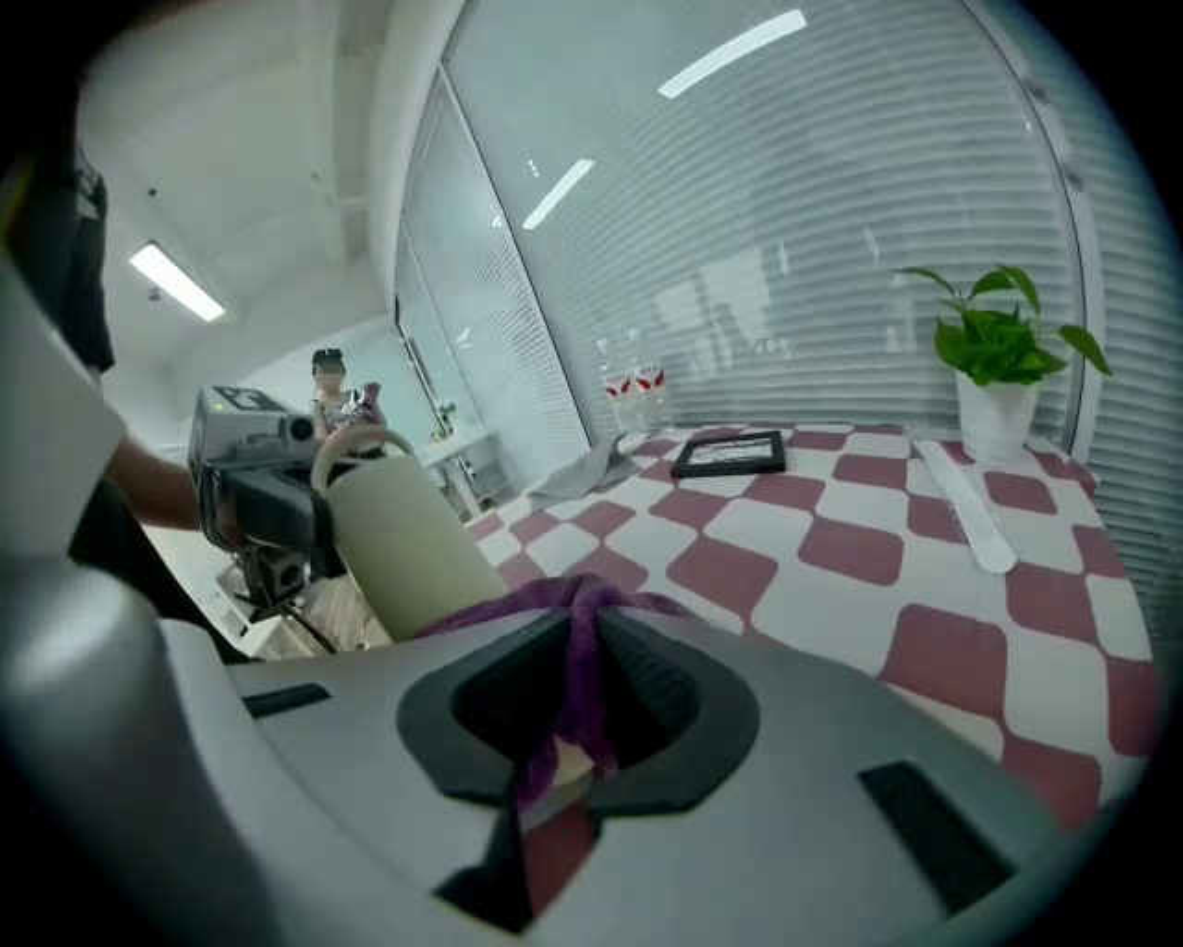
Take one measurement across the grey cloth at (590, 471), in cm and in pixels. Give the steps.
Actual size ≈ 19.6 cm
Edge pixels: (531, 501), (624, 455)
Size in the image = sqrt((624 - 531)^2 + (501 - 455)^2) = 104 px
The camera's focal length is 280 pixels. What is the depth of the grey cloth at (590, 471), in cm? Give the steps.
Distance = focal length * actual size / size in the image = 280 * 19.6 / 104 = 52.8 cm
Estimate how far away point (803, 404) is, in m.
0.404
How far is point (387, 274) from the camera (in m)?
2.029
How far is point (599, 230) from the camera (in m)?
0.516
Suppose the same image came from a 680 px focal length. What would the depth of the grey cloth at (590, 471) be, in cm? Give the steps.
Distance = focal length * actual size / size in the image = 680 * 19.6 / 104 = 128.2 cm
